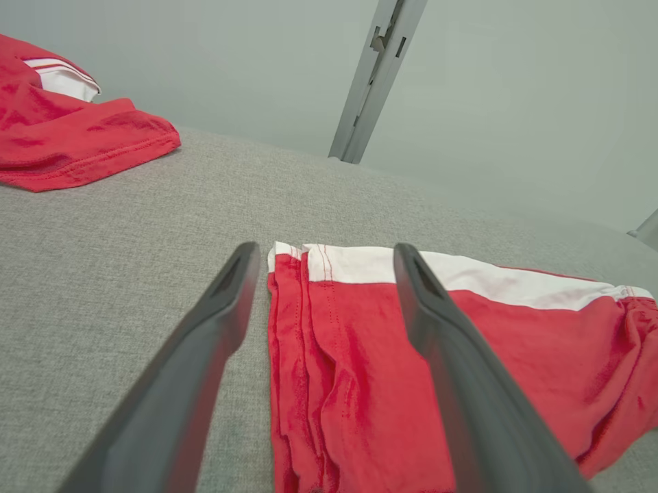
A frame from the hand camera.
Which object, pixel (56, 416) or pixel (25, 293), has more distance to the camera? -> I'd go with pixel (25, 293).
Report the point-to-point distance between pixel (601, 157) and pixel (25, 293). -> My estimate is 110.1 centimeters.
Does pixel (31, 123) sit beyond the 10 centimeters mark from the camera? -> yes
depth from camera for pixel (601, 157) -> Its depth is about 83.0 centimeters.
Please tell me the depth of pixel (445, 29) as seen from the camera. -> It's 59.2 centimeters away.
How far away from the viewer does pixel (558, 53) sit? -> That's 64.9 centimeters.
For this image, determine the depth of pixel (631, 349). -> Roughly 23.1 centimeters.
